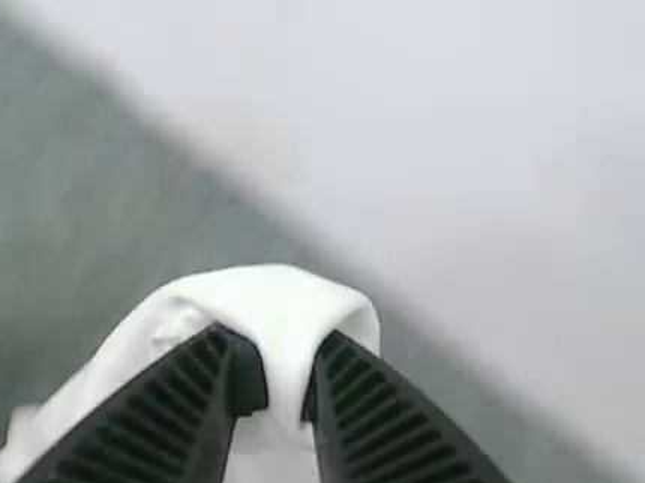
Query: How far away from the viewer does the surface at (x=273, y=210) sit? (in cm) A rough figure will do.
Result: 49 cm
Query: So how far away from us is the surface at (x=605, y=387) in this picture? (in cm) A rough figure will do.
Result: 47 cm
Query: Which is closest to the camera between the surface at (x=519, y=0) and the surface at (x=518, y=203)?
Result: The surface at (x=519, y=0)
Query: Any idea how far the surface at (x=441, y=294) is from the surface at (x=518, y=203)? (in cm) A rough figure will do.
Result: 10 cm
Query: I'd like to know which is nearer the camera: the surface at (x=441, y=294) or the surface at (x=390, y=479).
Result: The surface at (x=390, y=479)
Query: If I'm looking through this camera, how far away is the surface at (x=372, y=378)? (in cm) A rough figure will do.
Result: 11 cm
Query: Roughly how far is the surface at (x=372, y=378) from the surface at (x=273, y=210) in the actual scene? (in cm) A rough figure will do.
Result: 38 cm
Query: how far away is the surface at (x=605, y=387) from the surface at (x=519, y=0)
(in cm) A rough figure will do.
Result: 27 cm
